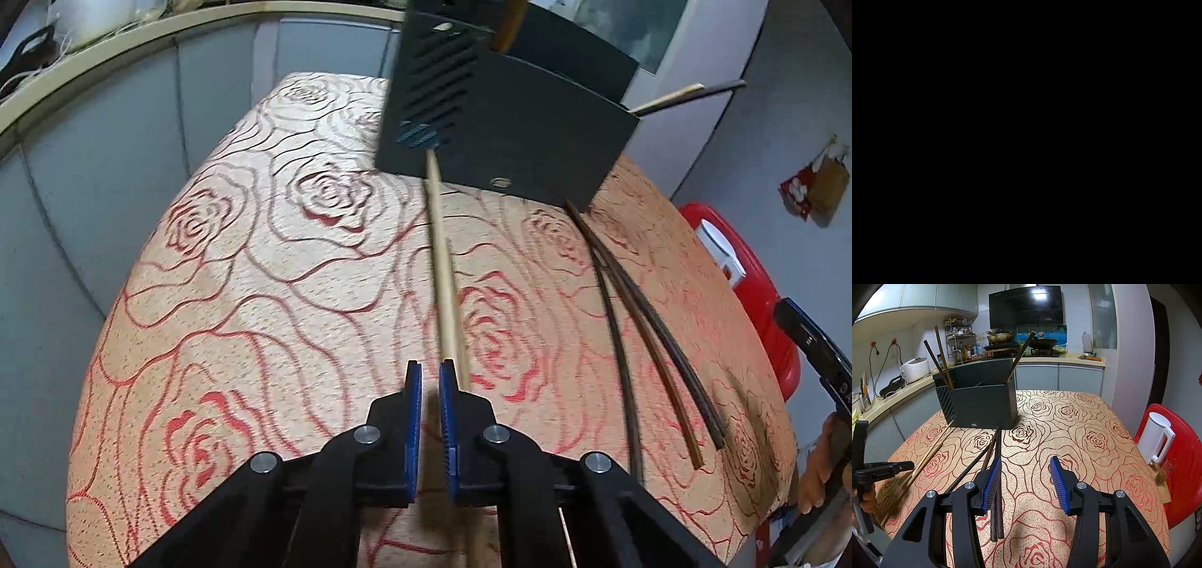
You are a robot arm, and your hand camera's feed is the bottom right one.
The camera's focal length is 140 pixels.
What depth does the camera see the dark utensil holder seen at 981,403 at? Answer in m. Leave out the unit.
0.297
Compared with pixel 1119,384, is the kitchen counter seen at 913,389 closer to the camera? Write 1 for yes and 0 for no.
1
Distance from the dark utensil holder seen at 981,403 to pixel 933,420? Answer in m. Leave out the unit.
0.261
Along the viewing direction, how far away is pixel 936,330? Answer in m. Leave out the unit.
0.184
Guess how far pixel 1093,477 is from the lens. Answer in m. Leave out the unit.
0.197
